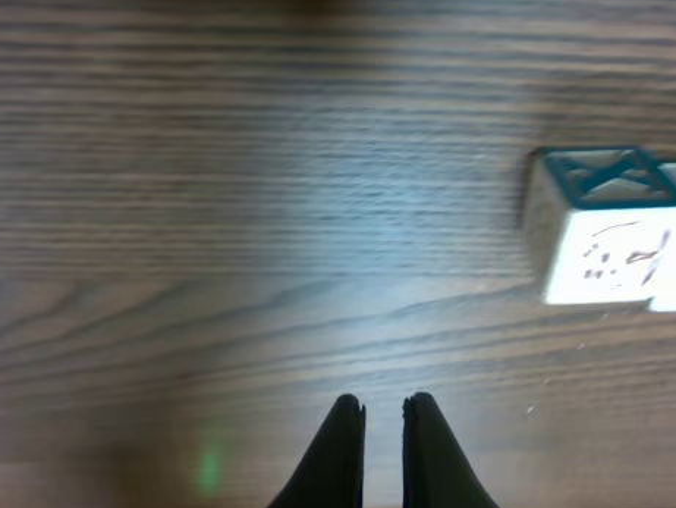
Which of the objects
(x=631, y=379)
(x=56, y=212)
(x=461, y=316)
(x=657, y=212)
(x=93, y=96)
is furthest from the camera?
(x=631, y=379)

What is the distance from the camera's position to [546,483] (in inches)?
9.91

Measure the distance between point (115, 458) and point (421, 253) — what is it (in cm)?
19.1

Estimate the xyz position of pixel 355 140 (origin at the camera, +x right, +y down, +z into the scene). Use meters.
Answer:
(0.005, -0.030, 0.125)

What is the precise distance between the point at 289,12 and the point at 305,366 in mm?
128

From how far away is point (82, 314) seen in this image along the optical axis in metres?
0.17

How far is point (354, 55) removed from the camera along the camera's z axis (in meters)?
0.11

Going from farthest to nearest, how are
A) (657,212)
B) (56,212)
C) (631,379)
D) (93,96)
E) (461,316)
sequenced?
(631,379) > (461,316) > (56,212) > (93,96) > (657,212)

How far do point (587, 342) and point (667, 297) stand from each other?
64 millimetres

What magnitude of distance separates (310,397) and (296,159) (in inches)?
4.43

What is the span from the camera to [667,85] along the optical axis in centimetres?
11.1

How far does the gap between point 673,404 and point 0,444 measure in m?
0.31

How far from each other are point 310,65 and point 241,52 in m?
0.02

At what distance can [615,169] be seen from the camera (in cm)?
11.4

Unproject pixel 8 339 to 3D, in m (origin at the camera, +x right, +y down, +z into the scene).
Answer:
(-0.120, 0.031, 0.184)

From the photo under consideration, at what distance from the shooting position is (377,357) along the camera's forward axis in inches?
7.25

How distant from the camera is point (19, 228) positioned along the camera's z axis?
149 mm

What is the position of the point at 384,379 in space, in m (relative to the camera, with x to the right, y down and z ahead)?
(0.019, 0.051, 0.193)

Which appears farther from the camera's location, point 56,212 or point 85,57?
point 56,212

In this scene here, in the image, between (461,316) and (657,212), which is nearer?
(657,212)

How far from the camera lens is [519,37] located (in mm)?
106

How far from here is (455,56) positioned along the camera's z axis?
0.11m

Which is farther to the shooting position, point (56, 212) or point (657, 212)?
point (56, 212)
